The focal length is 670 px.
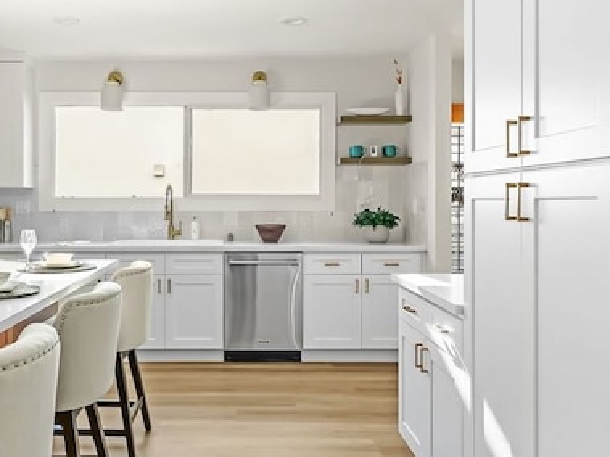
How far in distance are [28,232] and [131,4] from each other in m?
1.65

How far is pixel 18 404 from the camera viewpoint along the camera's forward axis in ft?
4.17

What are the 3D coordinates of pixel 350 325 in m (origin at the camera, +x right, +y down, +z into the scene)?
(0.32, 0.72, 5.04)

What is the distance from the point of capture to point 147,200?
215 inches

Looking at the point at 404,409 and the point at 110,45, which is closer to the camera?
the point at 404,409

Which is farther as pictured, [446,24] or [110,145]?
[110,145]

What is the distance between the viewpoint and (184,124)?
218 inches

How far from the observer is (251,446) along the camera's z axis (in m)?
3.22

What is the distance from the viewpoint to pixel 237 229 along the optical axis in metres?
5.58

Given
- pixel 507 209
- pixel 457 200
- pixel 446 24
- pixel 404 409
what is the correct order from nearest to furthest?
1. pixel 507 209
2. pixel 404 409
3. pixel 446 24
4. pixel 457 200

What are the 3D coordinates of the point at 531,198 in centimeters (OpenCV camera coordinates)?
(57, -8, 177)

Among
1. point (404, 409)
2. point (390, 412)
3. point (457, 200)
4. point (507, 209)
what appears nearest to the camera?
point (507, 209)

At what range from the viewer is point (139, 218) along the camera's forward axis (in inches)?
216

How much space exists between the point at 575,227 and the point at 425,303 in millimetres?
1217

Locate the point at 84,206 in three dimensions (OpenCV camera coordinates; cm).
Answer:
(-183, -18, 541)

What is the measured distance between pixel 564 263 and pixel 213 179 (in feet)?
13.9

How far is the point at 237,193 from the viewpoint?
18.4 ft

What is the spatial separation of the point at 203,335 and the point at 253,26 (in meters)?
2.25

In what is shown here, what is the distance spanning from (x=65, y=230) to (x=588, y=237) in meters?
4.73

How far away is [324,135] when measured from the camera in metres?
5.57

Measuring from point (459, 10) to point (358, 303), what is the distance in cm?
214

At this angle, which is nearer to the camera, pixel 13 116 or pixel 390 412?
pixel 390 412

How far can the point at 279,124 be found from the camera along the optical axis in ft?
18.5
